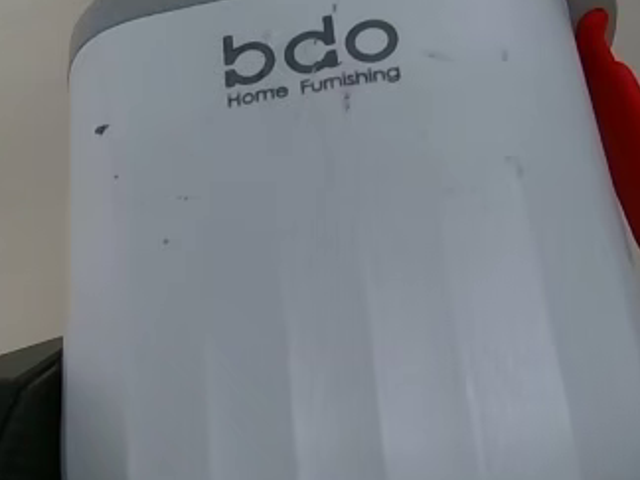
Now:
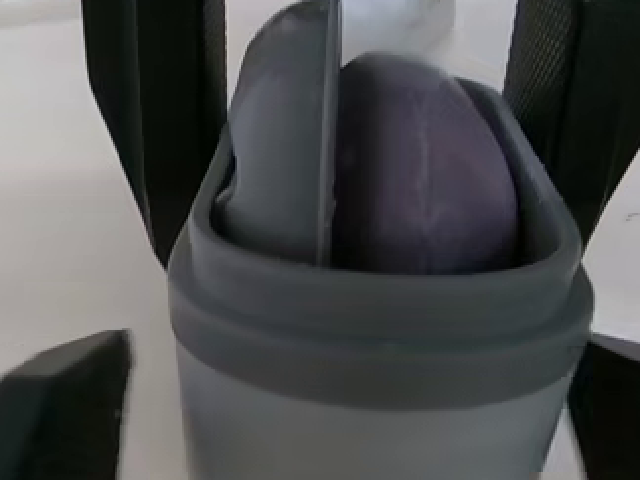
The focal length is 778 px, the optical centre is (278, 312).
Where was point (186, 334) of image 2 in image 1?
moved
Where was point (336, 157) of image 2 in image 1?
out of view
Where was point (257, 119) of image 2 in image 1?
moved
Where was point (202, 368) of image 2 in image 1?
moved
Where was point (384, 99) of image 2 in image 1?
moved
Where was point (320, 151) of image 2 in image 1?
out of view
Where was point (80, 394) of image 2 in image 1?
on the gripper
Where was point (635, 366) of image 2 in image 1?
on the gripper
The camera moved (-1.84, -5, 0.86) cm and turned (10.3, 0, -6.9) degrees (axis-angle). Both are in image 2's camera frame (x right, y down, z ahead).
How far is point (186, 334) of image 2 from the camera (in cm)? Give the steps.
Match in image 1: it moved, so can't triangulate
Estimated depth ≈ 7.7 cm
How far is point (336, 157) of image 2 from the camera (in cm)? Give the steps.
Match in image 1: out of view, so can't triangulate
Estimated depth ≈ 7.7 cm
